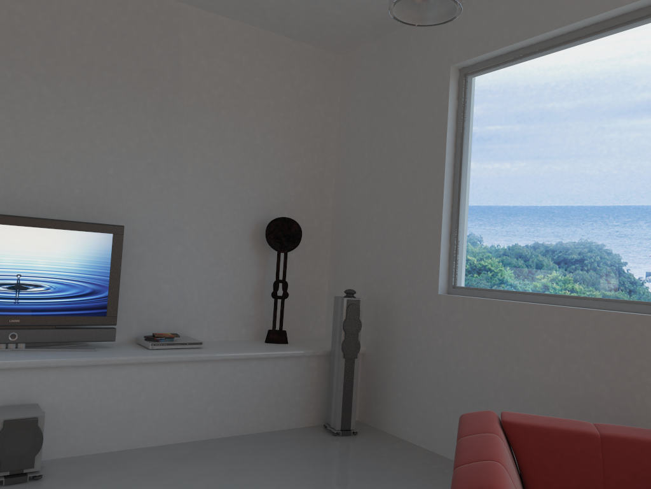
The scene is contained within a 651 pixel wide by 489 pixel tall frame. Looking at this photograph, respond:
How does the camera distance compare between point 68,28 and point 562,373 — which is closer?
point 562,373

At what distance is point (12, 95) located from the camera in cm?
405

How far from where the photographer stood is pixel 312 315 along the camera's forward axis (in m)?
5.51

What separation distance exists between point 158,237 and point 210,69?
1.53 metres

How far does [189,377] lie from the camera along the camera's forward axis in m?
4.18

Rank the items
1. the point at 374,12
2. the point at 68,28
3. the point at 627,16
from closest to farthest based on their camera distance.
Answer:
the point at 627,16, the point at 68,28, the point at 374,12

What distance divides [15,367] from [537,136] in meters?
3.73

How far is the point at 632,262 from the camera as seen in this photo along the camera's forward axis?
331 centimetres

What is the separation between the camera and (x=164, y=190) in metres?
4.68

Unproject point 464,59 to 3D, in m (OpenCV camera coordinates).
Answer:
(1.07, -1.42, 4.34)

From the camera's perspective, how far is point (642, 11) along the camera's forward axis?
3.34 m

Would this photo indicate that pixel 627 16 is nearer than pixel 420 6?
No

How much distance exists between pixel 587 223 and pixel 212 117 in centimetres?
312

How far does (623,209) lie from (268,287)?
303cm

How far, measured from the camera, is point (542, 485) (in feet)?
7.53

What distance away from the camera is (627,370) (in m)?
3.16

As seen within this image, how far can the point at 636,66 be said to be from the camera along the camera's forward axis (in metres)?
3.37

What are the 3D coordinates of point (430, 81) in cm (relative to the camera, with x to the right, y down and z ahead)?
(86, -134, 463)

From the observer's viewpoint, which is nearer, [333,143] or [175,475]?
[175,475]

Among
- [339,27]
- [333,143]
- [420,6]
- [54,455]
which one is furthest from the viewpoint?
[333,143]

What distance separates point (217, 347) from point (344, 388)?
1085mm

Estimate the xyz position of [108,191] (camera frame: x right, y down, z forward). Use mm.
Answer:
(-1705, -412, 4427)

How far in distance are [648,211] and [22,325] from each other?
4.06 m
